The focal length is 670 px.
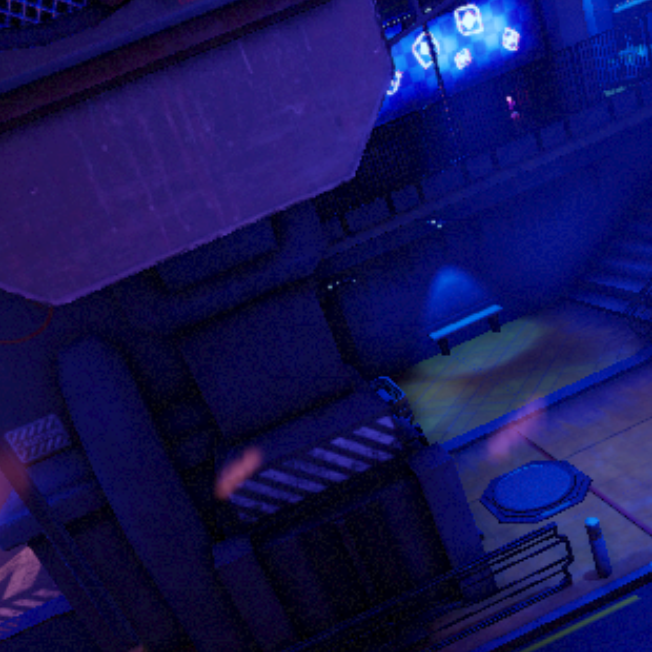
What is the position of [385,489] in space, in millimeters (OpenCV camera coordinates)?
(957, 2627, 10332)

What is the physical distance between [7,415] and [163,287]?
173 inches

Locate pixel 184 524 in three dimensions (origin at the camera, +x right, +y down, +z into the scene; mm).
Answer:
(-2343, 3337, 10821)

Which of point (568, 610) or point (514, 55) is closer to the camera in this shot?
point (568, 610)

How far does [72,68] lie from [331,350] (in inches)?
221

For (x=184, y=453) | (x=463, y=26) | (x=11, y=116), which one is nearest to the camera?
(x=11, y=116)

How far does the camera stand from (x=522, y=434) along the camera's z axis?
15.4 metres

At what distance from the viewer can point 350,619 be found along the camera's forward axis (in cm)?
956

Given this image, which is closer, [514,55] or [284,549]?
[284,549]

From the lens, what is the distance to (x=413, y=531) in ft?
34.2

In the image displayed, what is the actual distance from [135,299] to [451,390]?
459 inches

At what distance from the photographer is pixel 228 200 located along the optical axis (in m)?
6.83

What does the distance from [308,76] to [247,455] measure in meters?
5.61

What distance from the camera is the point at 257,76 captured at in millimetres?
6706

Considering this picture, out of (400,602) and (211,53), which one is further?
(400,602)

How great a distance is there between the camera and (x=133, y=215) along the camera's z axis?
669 cm

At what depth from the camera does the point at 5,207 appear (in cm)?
647

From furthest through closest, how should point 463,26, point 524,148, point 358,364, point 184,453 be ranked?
point 463,26 > point 524,148 > point 358,364 > point 184,453

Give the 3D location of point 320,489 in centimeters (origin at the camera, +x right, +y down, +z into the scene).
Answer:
(-8, 266, 1049)

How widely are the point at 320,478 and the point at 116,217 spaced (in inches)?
213

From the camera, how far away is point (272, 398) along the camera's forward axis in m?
10.3

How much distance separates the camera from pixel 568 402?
1601 centimetres

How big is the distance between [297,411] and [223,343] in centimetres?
153
